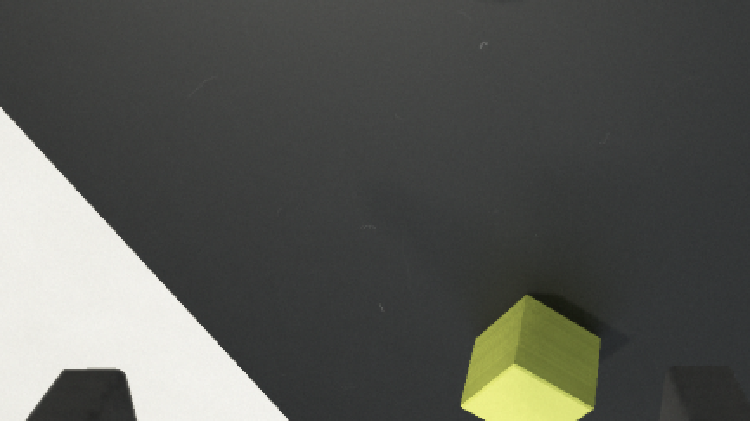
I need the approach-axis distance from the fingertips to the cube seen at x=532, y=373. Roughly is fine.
108 millimetres forward.
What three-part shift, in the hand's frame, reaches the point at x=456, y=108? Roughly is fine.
Should be 8 millimetres to the right, 10 millimetres up and 120 millimetres forward.
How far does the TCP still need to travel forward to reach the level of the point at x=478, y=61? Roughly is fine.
Estimated 114 millimetres.
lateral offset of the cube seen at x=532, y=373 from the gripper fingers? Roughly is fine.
31 millimetres to the right, more or less.
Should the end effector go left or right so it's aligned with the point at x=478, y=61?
Easy: right.
